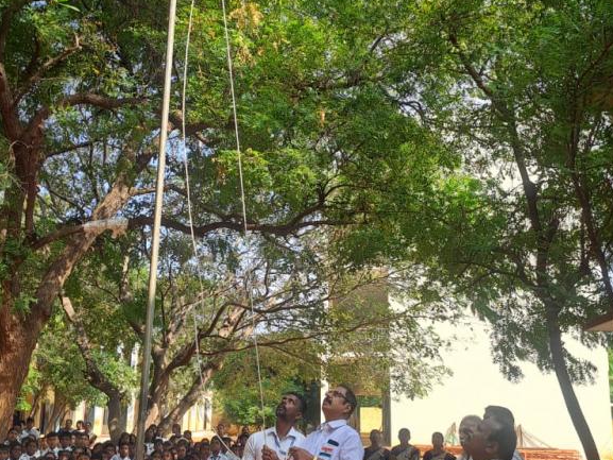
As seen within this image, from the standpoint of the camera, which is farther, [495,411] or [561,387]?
[561,387]

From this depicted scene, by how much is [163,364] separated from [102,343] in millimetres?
2228

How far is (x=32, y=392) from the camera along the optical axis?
29937mm

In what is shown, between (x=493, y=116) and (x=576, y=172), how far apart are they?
9.52 ft

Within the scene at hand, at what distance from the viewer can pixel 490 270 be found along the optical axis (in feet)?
32.3

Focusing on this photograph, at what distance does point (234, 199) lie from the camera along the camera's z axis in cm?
1172

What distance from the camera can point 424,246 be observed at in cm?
1093

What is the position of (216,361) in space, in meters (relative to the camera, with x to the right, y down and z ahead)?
(-2.03, 2.96, 17.82)

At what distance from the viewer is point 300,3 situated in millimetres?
11424

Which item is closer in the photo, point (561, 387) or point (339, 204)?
point (561, 387)

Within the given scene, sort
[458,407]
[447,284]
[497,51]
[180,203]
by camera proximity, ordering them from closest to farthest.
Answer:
[497,51]
[447,284]
[180,203]
[458,407]

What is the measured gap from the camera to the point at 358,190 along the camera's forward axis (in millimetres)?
11952

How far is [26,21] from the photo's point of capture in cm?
1113

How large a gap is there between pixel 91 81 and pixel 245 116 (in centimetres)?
376

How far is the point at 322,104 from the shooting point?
34.0 feet

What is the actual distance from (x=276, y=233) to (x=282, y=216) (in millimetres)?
670

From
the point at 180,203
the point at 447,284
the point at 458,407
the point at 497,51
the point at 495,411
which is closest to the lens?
the point at 495,411

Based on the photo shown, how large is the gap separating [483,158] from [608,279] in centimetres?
430

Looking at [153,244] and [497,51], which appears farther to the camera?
[497,51]

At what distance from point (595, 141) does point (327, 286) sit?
315 inches

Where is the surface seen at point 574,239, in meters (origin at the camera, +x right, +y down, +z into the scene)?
(3.31, 0.12, 9.73)

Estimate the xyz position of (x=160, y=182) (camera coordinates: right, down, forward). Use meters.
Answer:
(-0.86, -0.28, 4.72)

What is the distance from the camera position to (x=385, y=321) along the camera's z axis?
17777 mm
